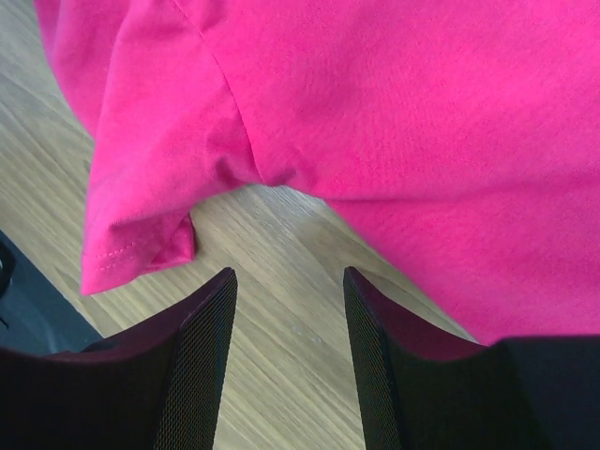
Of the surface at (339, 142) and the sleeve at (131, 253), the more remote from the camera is the sleeve at (131, 253).
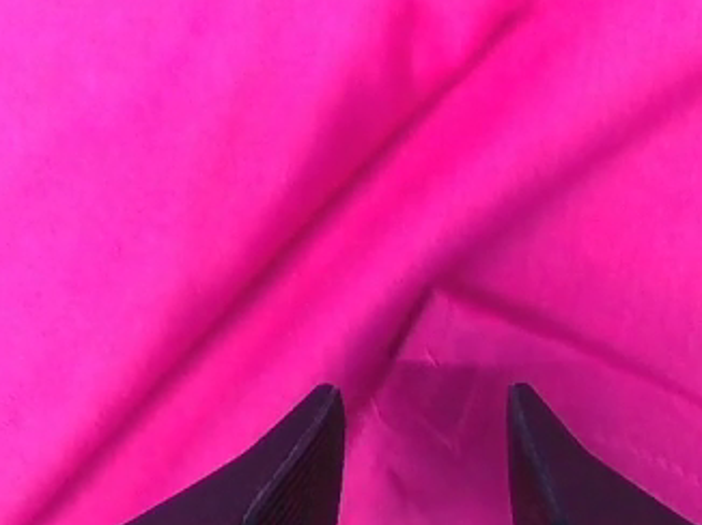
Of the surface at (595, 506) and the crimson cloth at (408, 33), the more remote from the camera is the crimson cloth at (408, 33).
